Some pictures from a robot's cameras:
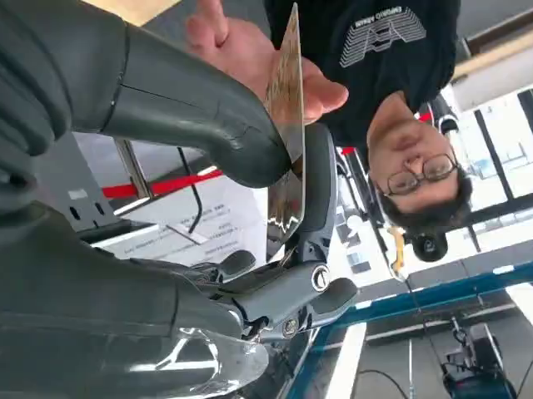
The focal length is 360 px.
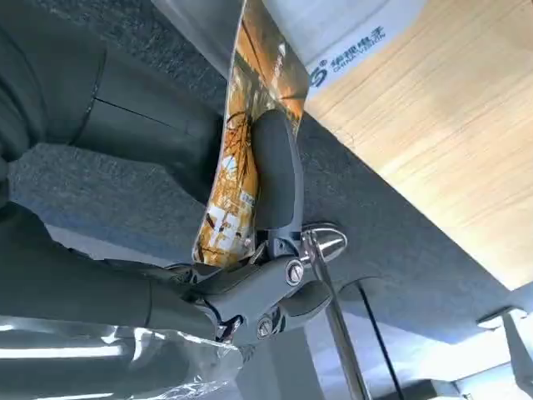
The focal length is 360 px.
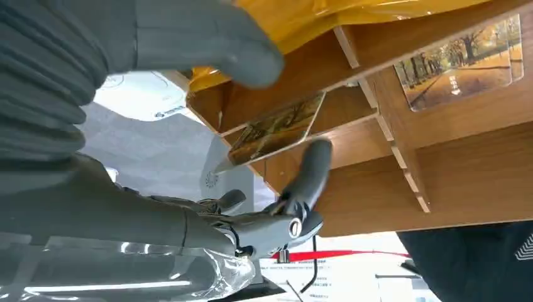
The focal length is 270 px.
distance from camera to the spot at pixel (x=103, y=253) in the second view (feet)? 4.8
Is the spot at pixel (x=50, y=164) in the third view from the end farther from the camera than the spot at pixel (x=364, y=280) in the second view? Nope.
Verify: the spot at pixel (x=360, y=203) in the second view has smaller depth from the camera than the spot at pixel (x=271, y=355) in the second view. Nope.
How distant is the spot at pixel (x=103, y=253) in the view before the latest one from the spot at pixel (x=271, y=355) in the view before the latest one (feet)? 2.7
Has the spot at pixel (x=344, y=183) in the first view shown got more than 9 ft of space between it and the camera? Nope.
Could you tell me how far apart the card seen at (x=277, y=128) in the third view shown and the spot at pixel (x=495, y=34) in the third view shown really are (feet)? 0.4
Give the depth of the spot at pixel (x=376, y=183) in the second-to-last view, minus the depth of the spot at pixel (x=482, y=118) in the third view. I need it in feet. 4.2
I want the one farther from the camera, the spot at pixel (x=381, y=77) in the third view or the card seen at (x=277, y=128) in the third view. spot at pixel (x=381, y=77) in the third view
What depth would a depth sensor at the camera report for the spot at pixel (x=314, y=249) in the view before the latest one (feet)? 5.4
